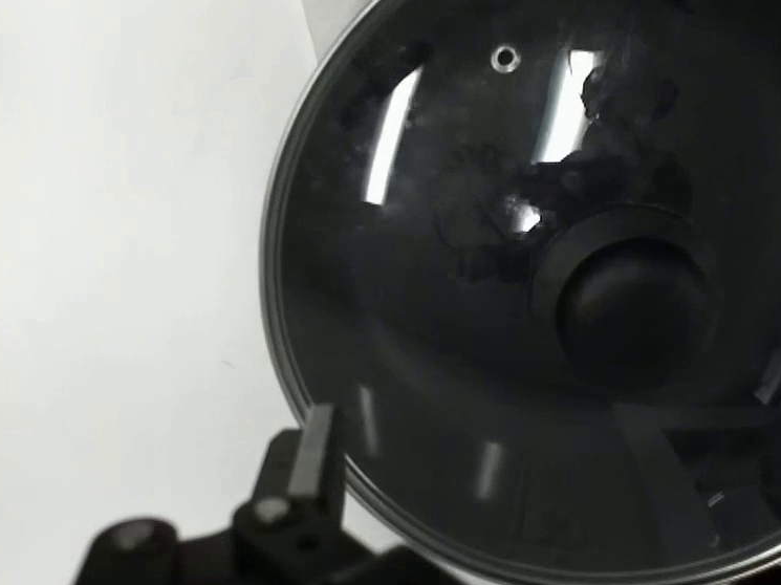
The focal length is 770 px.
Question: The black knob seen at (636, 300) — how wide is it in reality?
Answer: 43 millimeters

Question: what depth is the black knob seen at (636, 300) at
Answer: 209 millimeters

